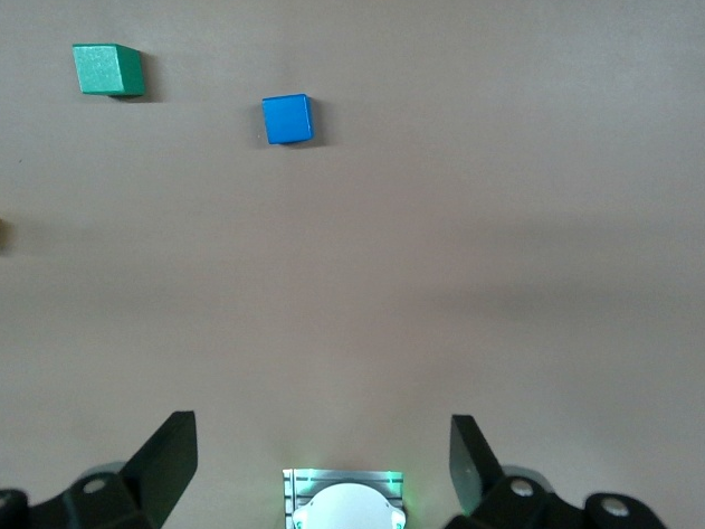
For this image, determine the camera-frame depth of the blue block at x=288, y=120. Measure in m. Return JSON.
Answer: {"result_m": 0.448}
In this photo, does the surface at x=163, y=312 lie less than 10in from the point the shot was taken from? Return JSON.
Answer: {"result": false}
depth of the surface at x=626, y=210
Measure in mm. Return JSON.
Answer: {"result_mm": 559}
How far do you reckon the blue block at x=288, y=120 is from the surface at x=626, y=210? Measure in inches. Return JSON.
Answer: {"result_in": 17.6}
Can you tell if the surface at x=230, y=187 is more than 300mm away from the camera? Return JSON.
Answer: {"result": true}
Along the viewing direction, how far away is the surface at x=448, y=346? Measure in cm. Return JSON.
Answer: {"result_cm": 62.2}
